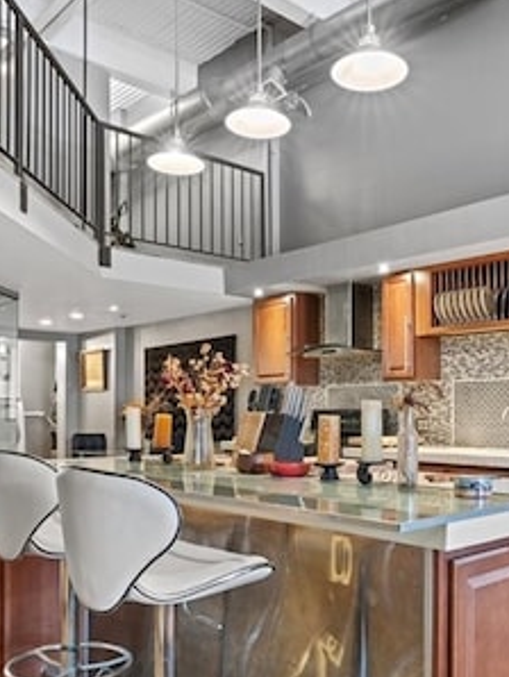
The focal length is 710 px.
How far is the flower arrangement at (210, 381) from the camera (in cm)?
302.0
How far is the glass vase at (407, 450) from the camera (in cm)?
227.7
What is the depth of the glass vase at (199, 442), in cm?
309.0
